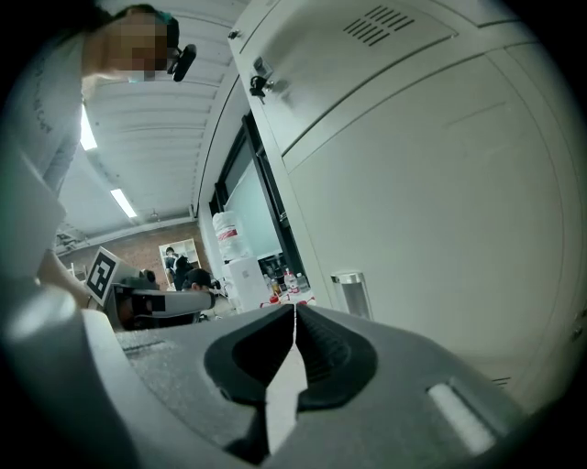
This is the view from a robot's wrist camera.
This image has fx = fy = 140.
| larger camera distance the point at [406, 245] or the metal handle at pixel [351, 291] | metal handle at pixel [351, 291] |
| camera depth of the point at [357, 228] (centimeters) | 13.5 |
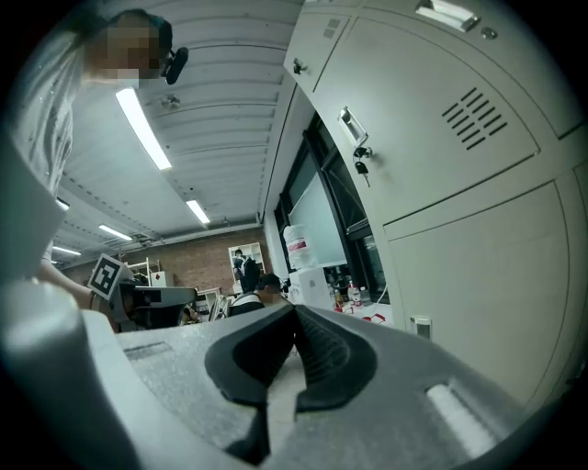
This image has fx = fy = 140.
| larger camera distance the point at [265, 151] or the point at [326, 306] | point at [265, 151] |
| camera depth of the point at [393, 293] (centimeters) | 22.8 |
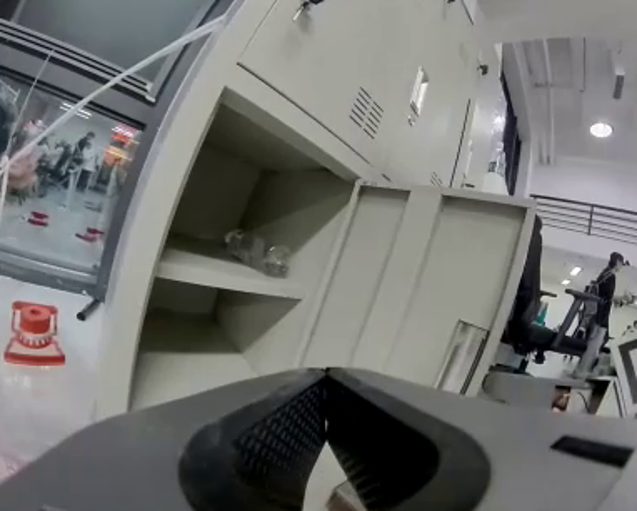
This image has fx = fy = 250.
| larger camera distance the point at [406, 373] or the point at [187, 27] | point at [187, 27] |
| camera depth of the point at [431, 242] (centimeters) | 34.1 |
